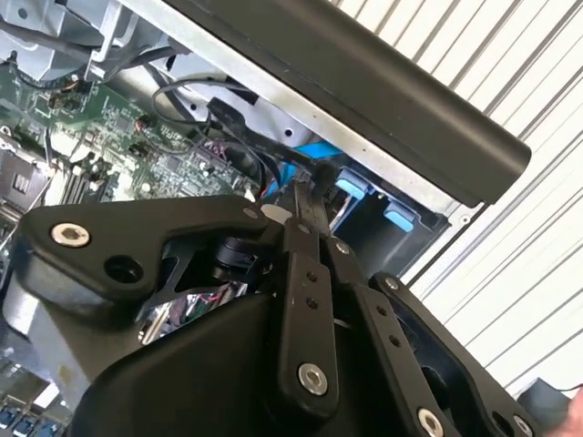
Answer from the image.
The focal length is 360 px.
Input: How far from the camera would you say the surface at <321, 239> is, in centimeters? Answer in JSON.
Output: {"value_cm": 14.0}
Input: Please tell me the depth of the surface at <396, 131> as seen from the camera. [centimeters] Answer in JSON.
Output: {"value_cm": 16.3}
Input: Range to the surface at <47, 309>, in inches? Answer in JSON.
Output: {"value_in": 2.6}
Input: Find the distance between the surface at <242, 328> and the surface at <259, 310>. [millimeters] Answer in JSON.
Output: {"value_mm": 8}
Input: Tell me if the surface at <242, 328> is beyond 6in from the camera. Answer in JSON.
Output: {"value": false}
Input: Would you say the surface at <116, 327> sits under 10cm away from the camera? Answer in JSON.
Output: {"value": true}
